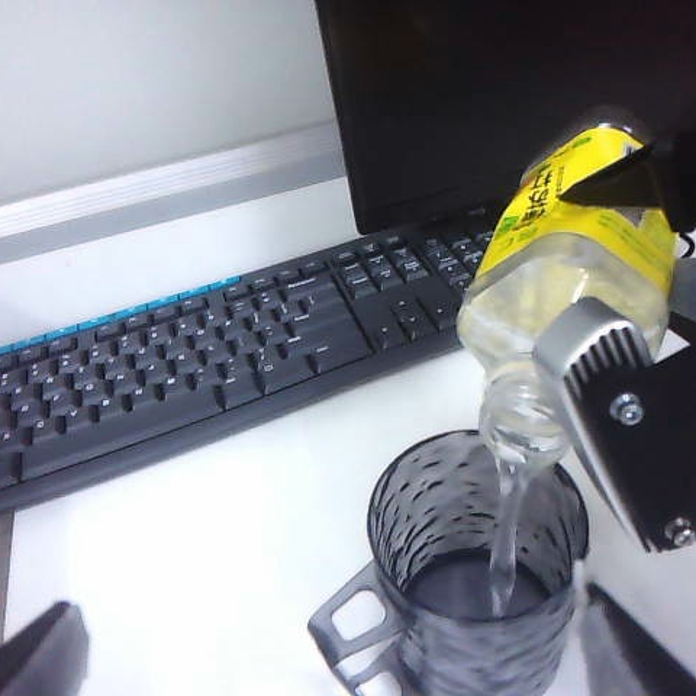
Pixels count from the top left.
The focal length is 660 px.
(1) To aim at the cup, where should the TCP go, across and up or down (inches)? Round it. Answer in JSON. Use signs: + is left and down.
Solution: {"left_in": -1, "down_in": 5}
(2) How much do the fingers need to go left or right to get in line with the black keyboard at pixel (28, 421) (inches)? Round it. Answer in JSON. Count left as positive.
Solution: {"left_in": 8}
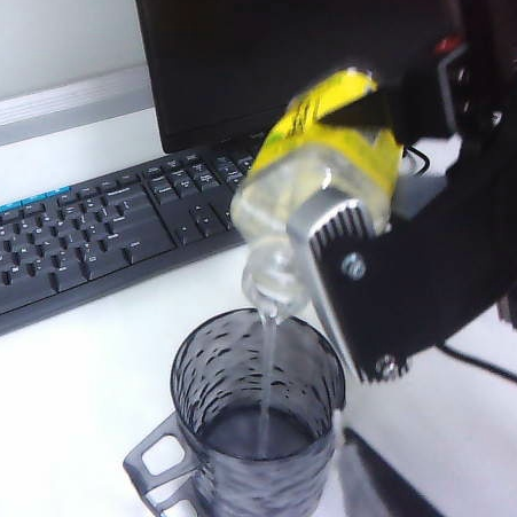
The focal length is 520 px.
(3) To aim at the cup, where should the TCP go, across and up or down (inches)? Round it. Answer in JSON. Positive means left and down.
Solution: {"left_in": -1, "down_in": 4}
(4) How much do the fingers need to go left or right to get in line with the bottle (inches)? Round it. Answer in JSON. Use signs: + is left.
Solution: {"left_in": -2}
